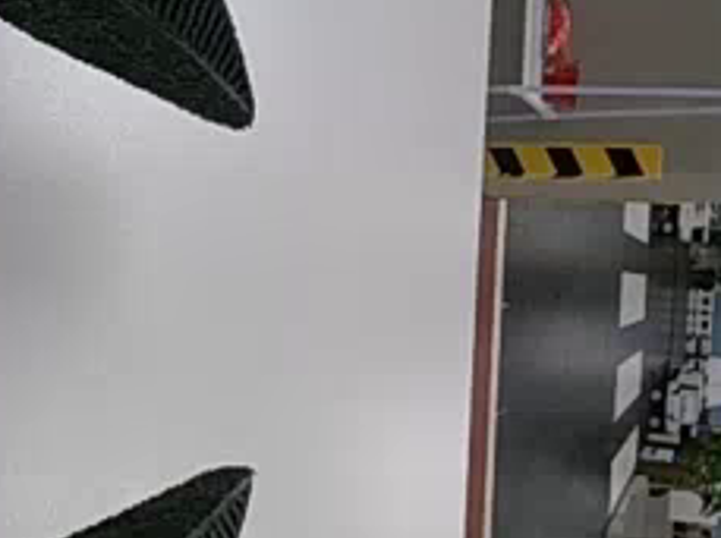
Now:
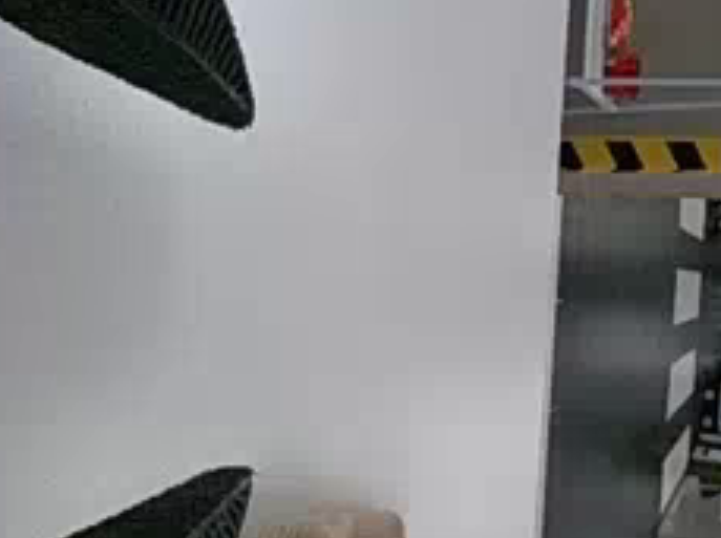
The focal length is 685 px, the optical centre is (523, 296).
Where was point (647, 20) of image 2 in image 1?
[584, 30]
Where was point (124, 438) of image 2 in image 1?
[46, 431]
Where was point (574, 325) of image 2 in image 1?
[522, 327]
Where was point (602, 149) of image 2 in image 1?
[543, 155]
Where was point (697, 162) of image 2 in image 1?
[634, 168]
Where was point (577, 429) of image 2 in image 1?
[525, 432]
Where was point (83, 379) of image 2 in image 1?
[5, 375]
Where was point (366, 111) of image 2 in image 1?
[284, 125]
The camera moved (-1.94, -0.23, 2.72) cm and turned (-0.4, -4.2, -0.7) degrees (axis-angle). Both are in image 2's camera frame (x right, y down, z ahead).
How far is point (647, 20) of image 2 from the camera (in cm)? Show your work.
Same point in image 1: (584, 30)
Lens distortion: small
Without the rotation = (584, 30) rotated by (0.4, 4.2, 0.7) degrees = (639, 23)
Disparity in x = 639 - 647 = -8 px, too small to triangulate
Depth by eye ≈ 208.3 cm
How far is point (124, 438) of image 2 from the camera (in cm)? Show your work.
Same point in image 1: (46, 431)
Lens distortion: small
Without the rotation = (46, 431) rotated by (0.4, 4.2, 0.7) degrees = (116, 415)
Disparity in y = 415 - 438 = -23 px
Pixels from centre = 415 - 296 = 119 px
Depth = (focal length × move down - pixels from centre × move ahead) / disparity = (685 × (-0.23) - 119 × 2.72) / (-23) = (-157.55 - 323.68) / (-23) = -481.23 / (-23) = 20.9 cm
